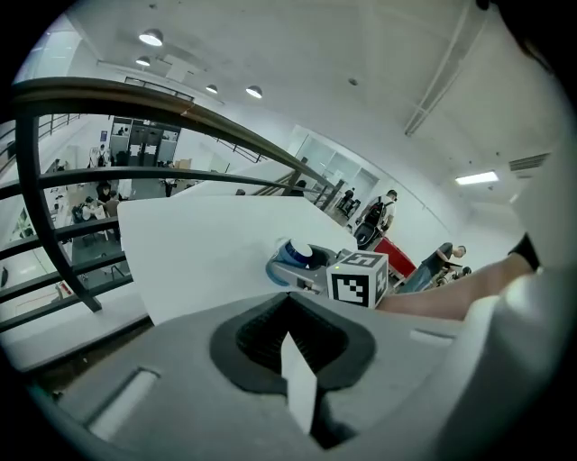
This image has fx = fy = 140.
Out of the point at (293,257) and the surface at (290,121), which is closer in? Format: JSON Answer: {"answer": "point at (293,257)"}
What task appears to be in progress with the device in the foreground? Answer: Possibly holding or moving a thin white item with a gripper
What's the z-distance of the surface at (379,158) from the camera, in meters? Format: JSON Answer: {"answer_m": 3.17}
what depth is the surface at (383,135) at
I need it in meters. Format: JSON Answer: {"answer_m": 2.90}
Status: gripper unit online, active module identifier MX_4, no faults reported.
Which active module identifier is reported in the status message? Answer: MX_4
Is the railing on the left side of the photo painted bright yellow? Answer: No, the railing is dark in colour.
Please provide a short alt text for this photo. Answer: A wide-angle view from a gripper shows a white surface, a cube with black-and-white markers, a dark railing and several people in a bright indoor space.
